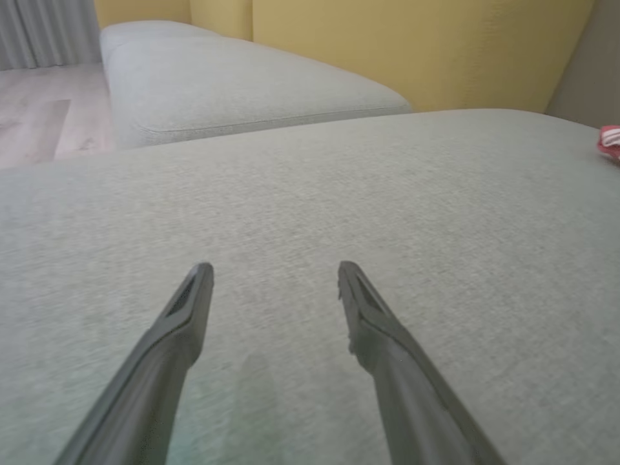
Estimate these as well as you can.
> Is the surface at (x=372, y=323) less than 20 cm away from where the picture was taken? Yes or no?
Yes
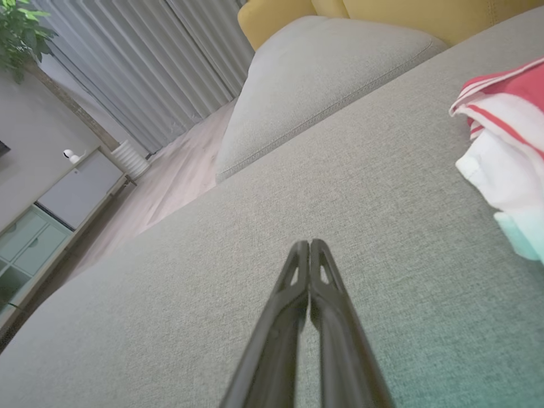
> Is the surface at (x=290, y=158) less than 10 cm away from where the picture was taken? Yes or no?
No
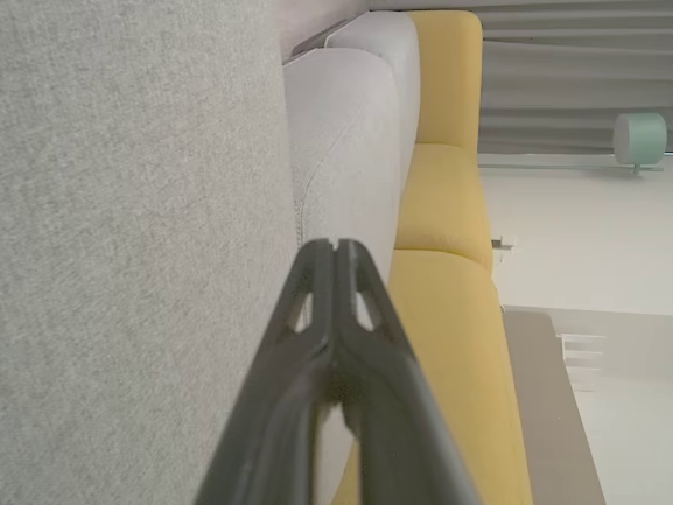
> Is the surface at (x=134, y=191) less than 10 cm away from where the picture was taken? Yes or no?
No
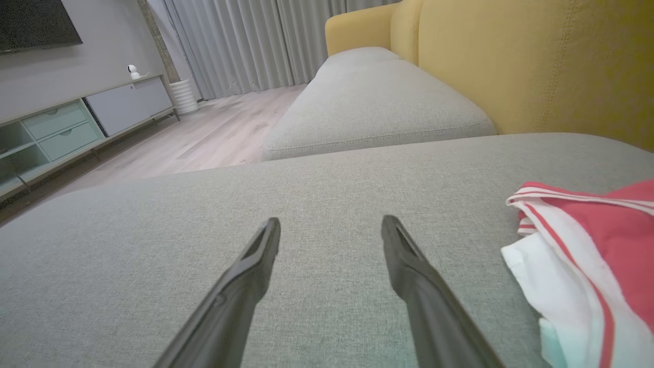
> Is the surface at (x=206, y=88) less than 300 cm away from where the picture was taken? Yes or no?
No
